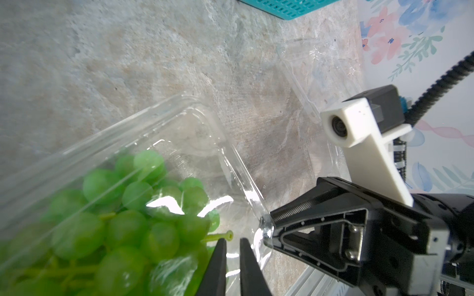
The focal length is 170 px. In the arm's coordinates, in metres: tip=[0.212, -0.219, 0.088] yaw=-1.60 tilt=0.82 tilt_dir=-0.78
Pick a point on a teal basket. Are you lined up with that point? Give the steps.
Teal basket: at (287, 9)
Where the gripper would land if it went straight down: (185, 214)
Error right in the picture ≈ 0.131 m
Error up in the picture ≈ 0.248 m
Picture right, in the arm's axes = (cos(yaw), sin(yaw)) = (cos(-1.60), sin(-1.60)) = (-0.029, -1.000)
Picture up, in the arm's axes = (-sin(yaw), cos(yaw)) = (1.000, -0.029)
Move = error right × picture right + error up × picture up = 0.131 × (-0.029, -1.000) + 0.248 × (1.000, -0.029) = (0.244, -0.138) m
Goal = tip + move = (0.212, -0.219) + (0.244, -0.138) = (0.456, -0.357) m
Distance to move = √(0.244² + (-0.138)²) = 0.280 m
Lined up (within 0.02 m)? 0.280 ≥ 0.02, so no
